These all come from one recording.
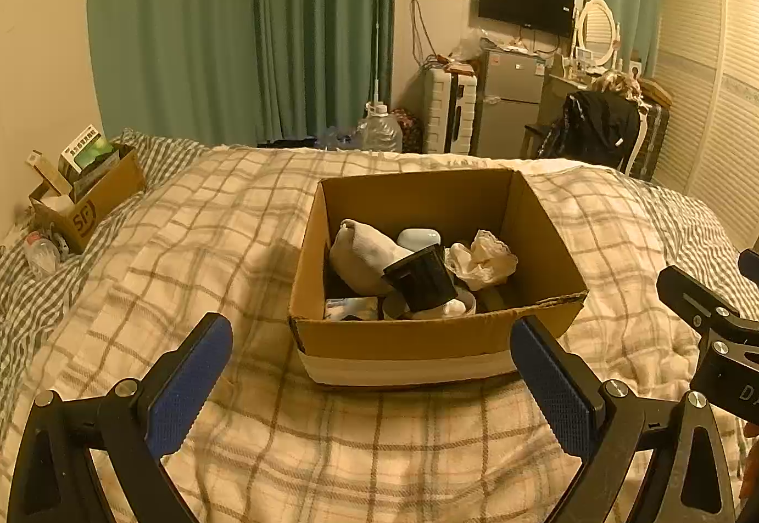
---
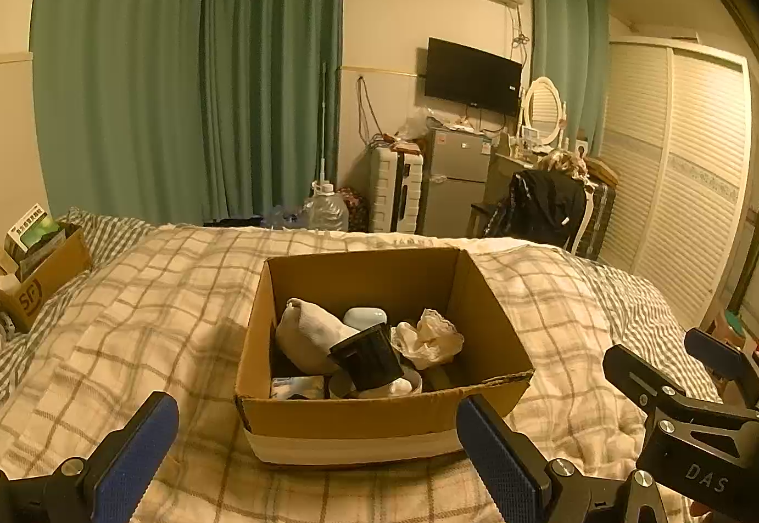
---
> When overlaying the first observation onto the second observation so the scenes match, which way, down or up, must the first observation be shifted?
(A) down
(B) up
(A)
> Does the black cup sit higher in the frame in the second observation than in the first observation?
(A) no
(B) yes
(A)
